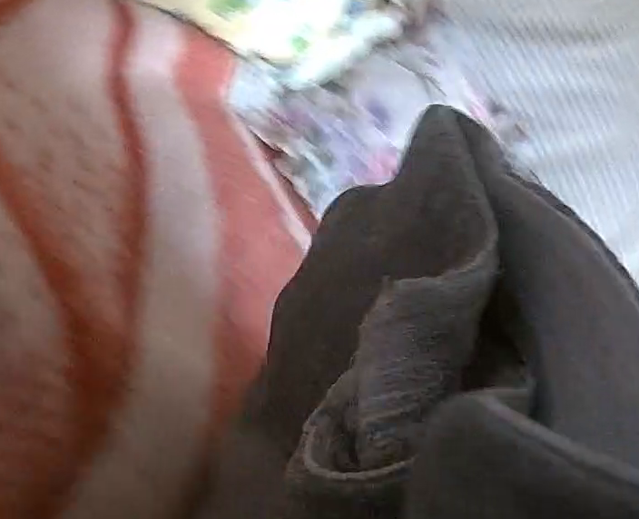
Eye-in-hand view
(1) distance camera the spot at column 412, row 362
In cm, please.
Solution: ~7.8cm
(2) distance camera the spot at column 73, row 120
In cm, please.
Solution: ~25.1cm
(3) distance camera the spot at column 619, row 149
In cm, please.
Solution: ~59.2cm
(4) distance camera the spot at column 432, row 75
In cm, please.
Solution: ~48.9cm
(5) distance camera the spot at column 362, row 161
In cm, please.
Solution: ~46.0cm
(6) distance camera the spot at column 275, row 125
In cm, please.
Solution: ~42.5cm
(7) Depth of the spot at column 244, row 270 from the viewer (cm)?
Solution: ~32.0cm
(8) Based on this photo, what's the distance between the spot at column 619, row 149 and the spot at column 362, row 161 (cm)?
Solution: ~34.7cm
